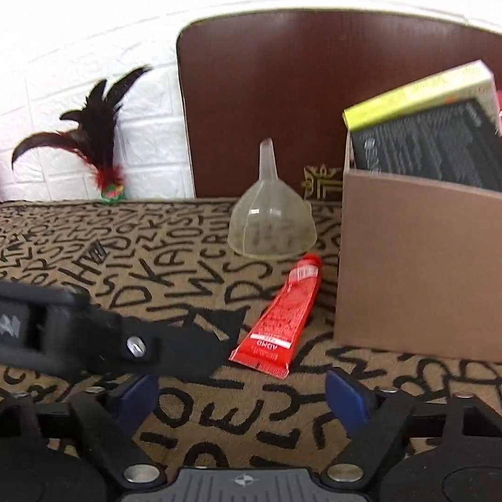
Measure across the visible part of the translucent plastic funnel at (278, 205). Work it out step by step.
Real size ≈ 6.9 cm
Edges: (245, 192), (313, 220)
Size in pixels = √((313 - 245)² + (220 - 192)²) = 74 px
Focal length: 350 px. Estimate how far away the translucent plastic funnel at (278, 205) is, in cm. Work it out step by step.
Depth = focal length × real size / size in pixels = 350 × 6.9 / 74 = 32.6 cm
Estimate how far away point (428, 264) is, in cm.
16.7
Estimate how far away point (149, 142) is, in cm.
47.7
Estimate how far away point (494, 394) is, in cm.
17.0
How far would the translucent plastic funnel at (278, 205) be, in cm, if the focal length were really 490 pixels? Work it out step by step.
Depth = focal length × real size / size in pixels = 490 × 6.9 / 74 = 45.7 cm
